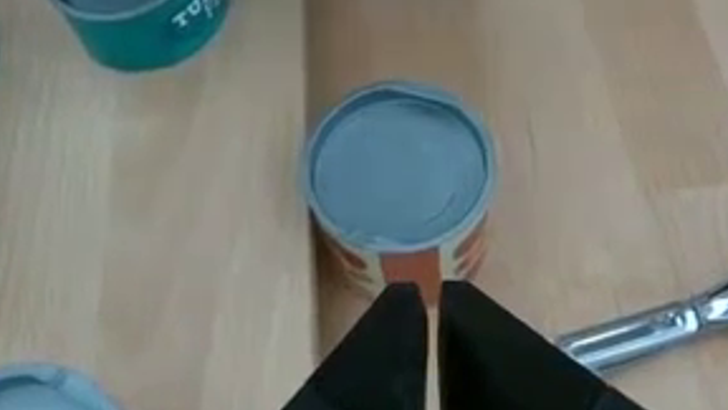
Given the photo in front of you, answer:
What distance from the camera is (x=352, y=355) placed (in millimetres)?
82

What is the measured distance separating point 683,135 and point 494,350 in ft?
0.893

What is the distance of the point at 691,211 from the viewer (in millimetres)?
314

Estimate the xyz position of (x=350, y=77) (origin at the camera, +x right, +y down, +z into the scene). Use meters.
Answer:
(-0.006, -0.056, 0.355)

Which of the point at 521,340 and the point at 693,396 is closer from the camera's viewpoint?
the point at 521,340

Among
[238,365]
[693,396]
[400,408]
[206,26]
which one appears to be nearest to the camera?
[400,408]

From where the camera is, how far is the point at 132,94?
1.008 ft

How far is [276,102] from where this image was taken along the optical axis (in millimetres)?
299

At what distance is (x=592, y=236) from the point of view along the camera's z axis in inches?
12.32

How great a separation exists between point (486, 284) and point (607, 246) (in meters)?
0.048

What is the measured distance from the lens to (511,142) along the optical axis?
0.334m

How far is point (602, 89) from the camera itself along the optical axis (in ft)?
1.117

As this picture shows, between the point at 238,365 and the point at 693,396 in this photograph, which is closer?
the point at 238,365

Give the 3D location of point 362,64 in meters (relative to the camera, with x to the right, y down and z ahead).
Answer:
(-0.001, -0.062, 0.358)

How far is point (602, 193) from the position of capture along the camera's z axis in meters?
0.320

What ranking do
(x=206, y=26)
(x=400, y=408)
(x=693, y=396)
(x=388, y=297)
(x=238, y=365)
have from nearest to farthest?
1. (x=400, y=408)
2. (x=388, y=297)
3. (x=238, y=365)
4. (x=693, y=396)
5. (x=206, y=26)

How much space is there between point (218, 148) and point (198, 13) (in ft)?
0.170

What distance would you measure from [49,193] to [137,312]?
60 mm

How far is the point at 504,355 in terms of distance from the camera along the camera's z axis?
8.3 centimetres

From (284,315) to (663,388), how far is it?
0.134m

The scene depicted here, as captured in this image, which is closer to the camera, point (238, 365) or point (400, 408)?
point (400, 408)

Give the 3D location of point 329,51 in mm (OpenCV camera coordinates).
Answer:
(-15, -68, 363)

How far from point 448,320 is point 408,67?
272mm
